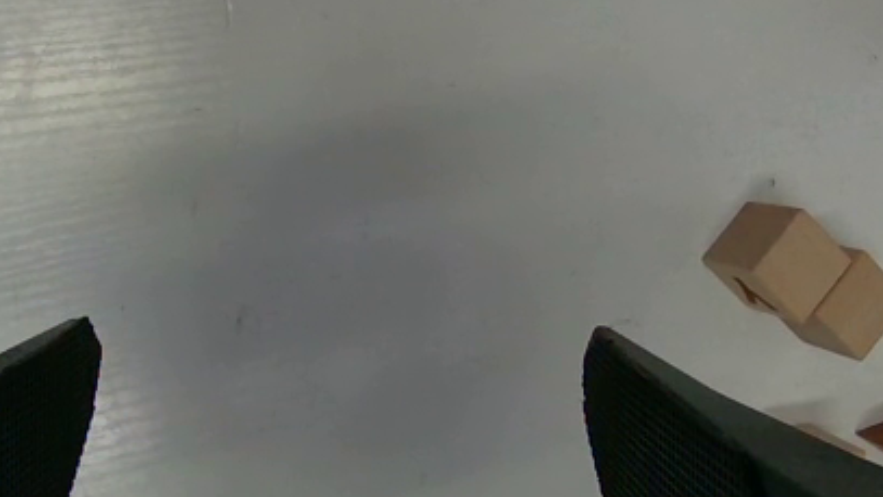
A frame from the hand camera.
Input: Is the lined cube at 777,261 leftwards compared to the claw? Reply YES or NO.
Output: NO
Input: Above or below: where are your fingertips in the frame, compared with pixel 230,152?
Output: The fingertips appear below pixel 230,152 in the frame.
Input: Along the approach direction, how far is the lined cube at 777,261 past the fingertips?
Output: Close to 0.101 metres.
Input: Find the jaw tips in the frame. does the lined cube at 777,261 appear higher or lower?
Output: The lined cube at 777,261 is higher in the frame.
